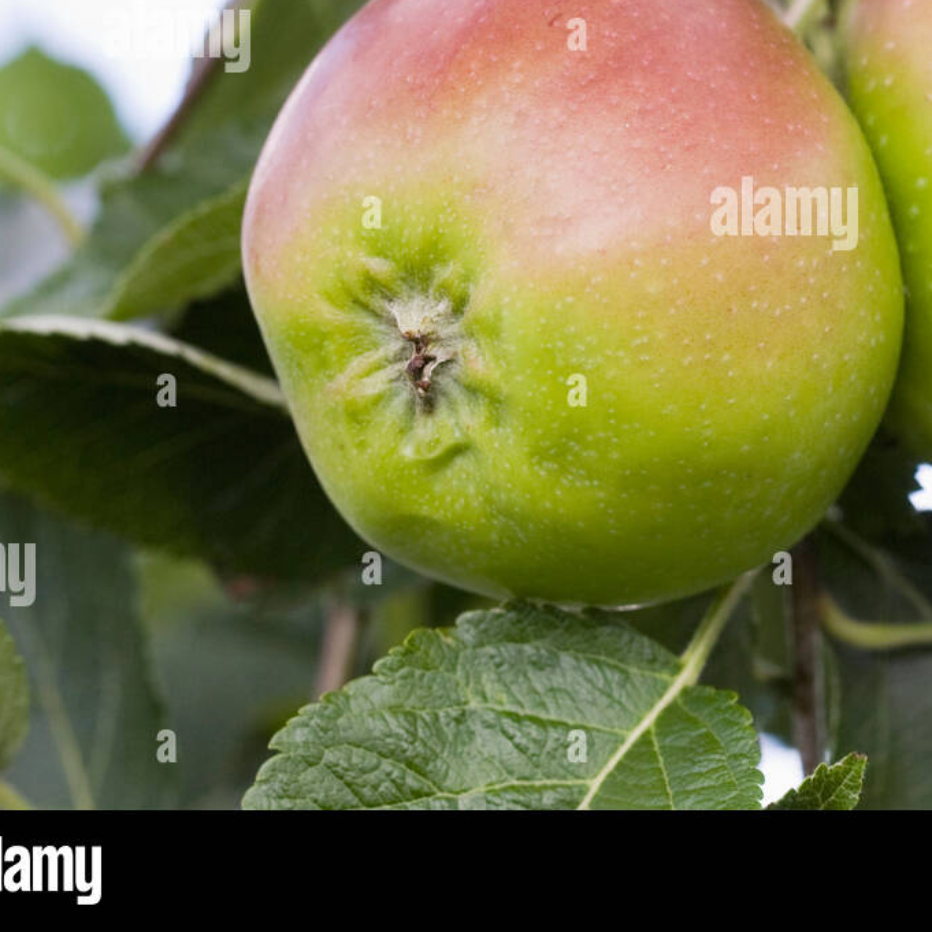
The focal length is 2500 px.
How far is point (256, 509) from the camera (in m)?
0.320
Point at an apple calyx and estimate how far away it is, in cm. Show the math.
Location: (423, 341)
Endpoints: (422, 297), (427, 409)
Apparent span = √((427 − 422)² + (409 − 297)²) = 112 px
Real span ≈ 1.1 cm
Depth = focal length × real span ÷ apparent span = 2500 × 1.1 ÷ 112 = 24.6 cm
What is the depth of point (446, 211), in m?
0.244
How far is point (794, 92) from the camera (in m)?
0.254
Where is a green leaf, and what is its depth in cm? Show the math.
Location: (518, 724)
Endpoints: (273, 738), (749, 717)
Apparent span = √((749 − 273)² + (738 − 717)²) = 476 px
Real span ≈ 4.9 cm
Depth = focal length × real span ÷ apparent span = 2500 × 4.9 ÷ 476 = 25.7 cm
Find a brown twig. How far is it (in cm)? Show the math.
Location: (806, 657)
Endpoints: (804, 537), (808, 773)
Apparent span = √((808 − 804)² + (773 − 537)²) = 236 px
Real span ≈ 2.9 cm
Depth = focal length × real span ÷ apparent span = 2500 × 2.9 ÷ 236 = 30.7 cm
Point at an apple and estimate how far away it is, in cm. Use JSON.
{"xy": [572, 270], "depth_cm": 23.9}
